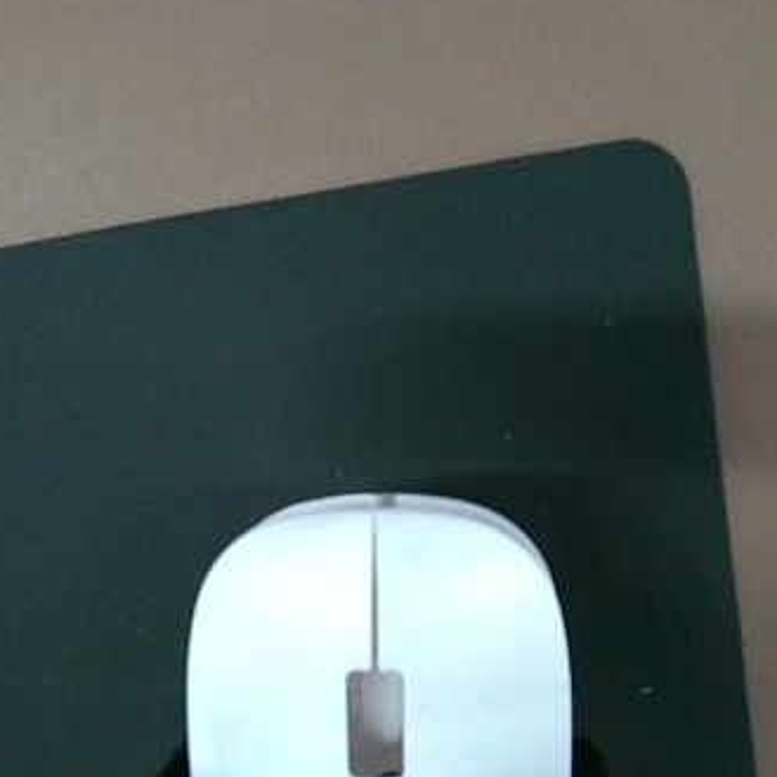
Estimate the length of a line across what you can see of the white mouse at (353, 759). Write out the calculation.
Physical size ≈ 5.5 cm
Opposite edges: (190, 759), (570, 759)
Apparent size = 570 − 190 = 380 px
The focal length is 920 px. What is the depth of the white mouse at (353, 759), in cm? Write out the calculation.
Depth = focal length × physical size ÷ apparent size = 920 × 5.5 ÷ 380 = 13.3 cm
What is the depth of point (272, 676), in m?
0.130
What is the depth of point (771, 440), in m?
0.177
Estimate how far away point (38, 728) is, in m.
0.192
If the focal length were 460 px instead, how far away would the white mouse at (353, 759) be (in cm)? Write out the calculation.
Depth = focal length × physical size ÷ apparent size = 460 × 5.5 ÷ 380 = 6.7 cm
